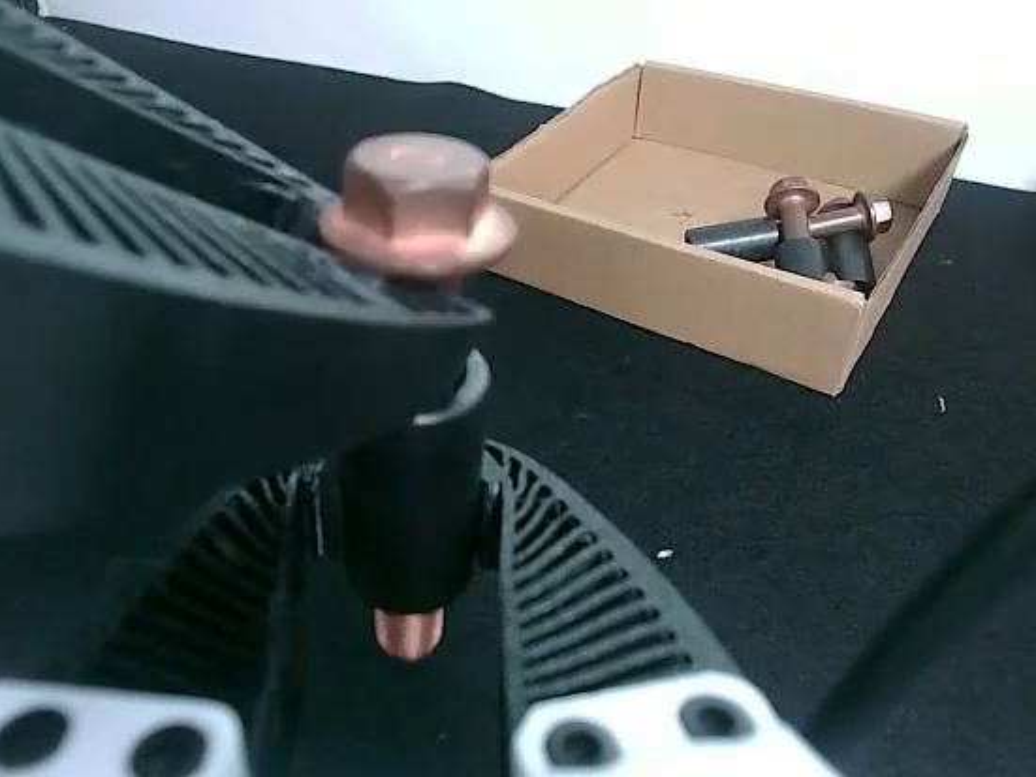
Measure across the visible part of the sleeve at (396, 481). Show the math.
Real span ≈ 2.0 cm
Endpoints: (335, 478), (481, 486)
Span in pixels = √((481 - 335)² + (486 - 478)²) = 146 px
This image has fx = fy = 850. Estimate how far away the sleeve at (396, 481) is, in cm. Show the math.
Depth = focal length × real span / span in pixels = 850 × 2.0 / 146 = 11.6 cm
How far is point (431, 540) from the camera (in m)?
0.116
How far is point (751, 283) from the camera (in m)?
0.274
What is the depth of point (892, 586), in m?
0.225
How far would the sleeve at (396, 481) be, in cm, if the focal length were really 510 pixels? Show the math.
Depth = focal length × real span / span in pixels = 510 × 2.0 / 146 = 7.0 cm
